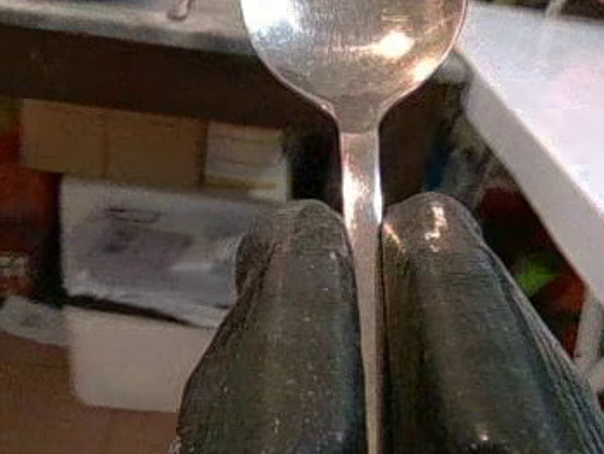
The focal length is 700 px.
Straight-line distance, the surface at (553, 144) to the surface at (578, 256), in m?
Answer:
About 0.096 m
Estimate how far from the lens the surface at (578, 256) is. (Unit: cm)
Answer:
About 41.6 cm
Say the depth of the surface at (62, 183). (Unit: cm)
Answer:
About 118.8 cm
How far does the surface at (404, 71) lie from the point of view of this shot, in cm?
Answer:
About 11.7 cm
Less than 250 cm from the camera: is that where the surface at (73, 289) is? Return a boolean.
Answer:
True
